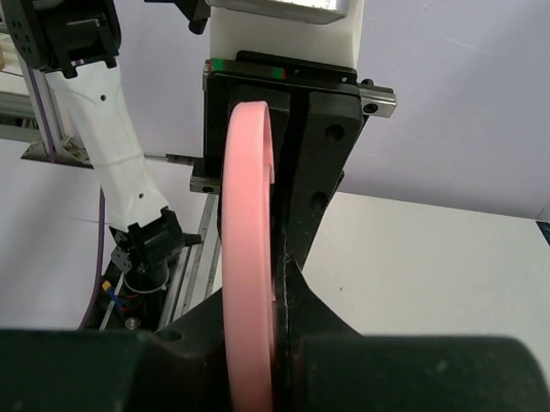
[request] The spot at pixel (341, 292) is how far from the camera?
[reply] ~65.8 cm.
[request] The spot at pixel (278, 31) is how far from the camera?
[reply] ~15.6 cm.
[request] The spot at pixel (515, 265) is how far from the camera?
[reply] ~75.3 cm.
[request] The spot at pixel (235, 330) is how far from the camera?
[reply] ~6.4 cm.
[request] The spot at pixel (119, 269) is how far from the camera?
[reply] ~56.3 cm.
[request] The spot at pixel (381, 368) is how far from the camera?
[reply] ~3.1 cm.
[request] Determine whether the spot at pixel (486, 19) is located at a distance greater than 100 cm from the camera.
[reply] No.
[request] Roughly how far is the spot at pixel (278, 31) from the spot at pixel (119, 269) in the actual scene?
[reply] ~48.8 cm.
